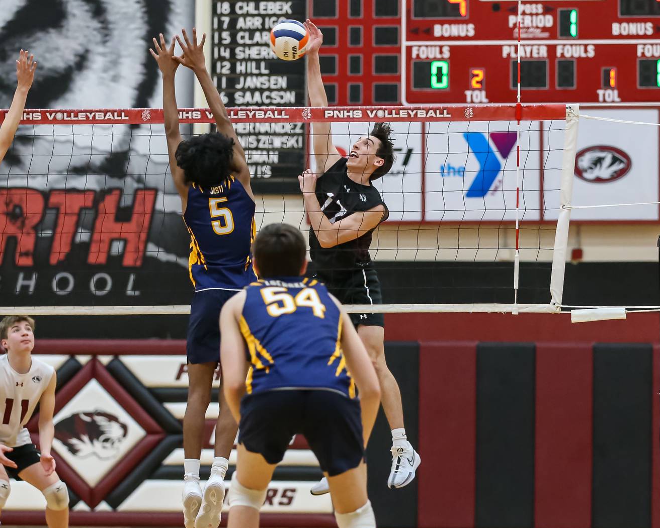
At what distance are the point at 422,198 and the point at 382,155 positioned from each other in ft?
18.0

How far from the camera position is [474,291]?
18.2 meters

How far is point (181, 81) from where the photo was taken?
707 inches

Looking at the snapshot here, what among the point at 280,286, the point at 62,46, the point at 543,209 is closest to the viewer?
the point at 280,286

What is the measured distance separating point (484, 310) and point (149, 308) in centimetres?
214

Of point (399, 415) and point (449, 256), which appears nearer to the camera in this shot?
point (399, 415)

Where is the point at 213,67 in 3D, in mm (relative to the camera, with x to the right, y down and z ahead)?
(-1049, -1762, 17727)

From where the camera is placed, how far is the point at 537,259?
17329 millimetres

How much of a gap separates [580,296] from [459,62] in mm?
2542

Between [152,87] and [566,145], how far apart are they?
6.71 metres

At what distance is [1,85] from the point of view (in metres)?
18.2

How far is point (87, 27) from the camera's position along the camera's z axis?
17932 millimetres

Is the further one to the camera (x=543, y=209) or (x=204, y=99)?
(x=204, y=99)

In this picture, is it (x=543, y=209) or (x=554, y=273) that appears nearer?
(x=554, y=273)

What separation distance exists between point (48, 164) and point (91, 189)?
1.54 feet

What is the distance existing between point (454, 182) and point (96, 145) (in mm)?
3367

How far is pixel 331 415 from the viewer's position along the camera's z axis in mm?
7474

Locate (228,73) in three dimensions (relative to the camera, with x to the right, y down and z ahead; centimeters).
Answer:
(-91, -170, 1762)

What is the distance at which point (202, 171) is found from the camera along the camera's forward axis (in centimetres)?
1022

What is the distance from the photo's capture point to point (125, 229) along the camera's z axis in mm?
18298

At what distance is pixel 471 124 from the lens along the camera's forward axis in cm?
1740

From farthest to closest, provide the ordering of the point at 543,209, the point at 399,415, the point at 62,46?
the point at 62,46
the point at 543,209
the point at 399,415

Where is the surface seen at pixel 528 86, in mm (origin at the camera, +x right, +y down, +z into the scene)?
(1715, -1529, 17039)
